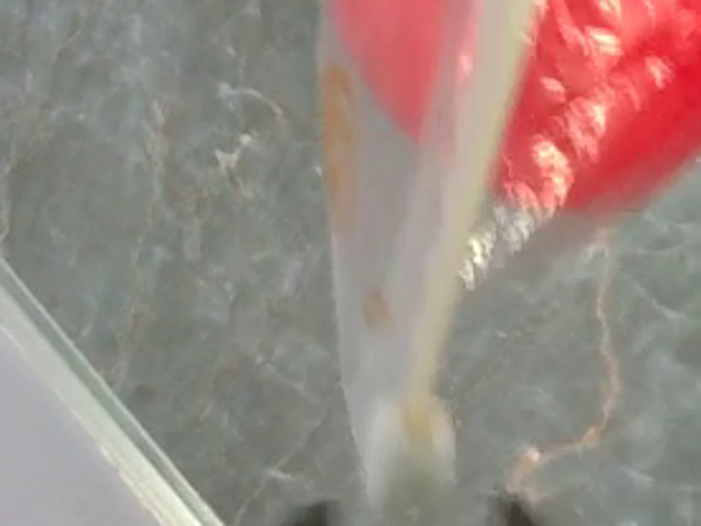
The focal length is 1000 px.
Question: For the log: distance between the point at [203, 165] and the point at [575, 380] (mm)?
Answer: Approximately 167 mm

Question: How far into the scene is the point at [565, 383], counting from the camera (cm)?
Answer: Approximately 36.3 cm

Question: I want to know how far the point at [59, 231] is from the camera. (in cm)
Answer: Approximately 44.4 cm

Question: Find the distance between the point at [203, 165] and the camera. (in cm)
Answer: Approximately 40.3 cm

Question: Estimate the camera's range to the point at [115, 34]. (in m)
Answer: Approximately 0.402 m

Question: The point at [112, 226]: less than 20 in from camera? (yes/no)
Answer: Yes

